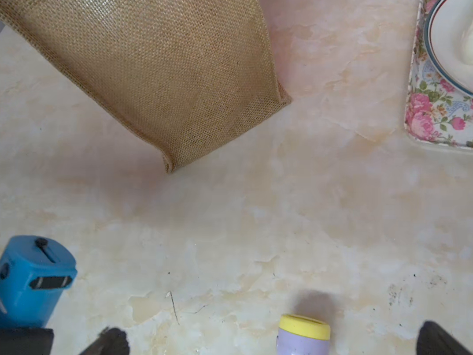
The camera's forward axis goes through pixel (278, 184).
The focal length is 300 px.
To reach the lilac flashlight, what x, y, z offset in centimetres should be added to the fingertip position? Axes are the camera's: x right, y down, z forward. 2.7, 7.4, 15.3
